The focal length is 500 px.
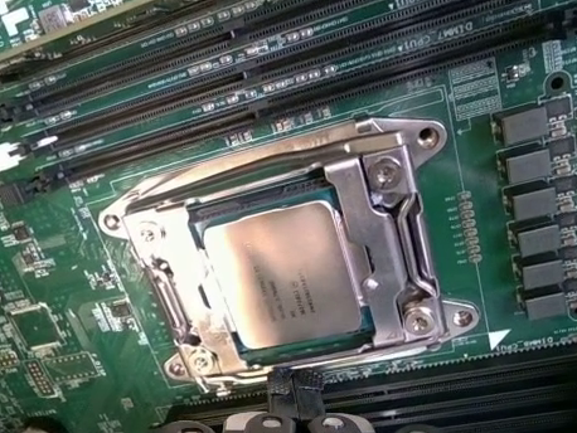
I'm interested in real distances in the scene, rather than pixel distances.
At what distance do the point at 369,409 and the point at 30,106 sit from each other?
0.14 meters

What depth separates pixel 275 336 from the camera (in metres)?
0.15

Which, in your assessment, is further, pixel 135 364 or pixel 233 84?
pixel 135 364

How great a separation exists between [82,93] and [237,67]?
44 millimetres

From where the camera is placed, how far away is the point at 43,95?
134mm

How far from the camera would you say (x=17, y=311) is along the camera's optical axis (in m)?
0.17

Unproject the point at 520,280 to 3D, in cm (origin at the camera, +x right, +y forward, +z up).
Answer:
(6.5, 14.3, -1.8)

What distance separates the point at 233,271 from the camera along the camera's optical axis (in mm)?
145

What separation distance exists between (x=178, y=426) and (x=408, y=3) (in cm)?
11.0

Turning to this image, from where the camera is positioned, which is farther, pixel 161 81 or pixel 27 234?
pixel 27 234

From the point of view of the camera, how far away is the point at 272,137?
0.447 ft

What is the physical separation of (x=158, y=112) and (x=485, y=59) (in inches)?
3.37

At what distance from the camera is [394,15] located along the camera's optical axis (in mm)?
123

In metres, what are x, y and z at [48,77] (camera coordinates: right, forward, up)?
(-0.066, 0.132, 0.038)

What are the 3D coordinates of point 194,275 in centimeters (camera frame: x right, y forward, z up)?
(-2.8, 14.8, -1.8)

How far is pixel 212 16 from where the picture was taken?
0.411 feet

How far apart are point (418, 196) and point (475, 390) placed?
70 millimetres

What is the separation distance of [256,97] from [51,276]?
0.09 metres

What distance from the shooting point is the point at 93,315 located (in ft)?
0.54

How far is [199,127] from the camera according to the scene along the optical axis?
136mm
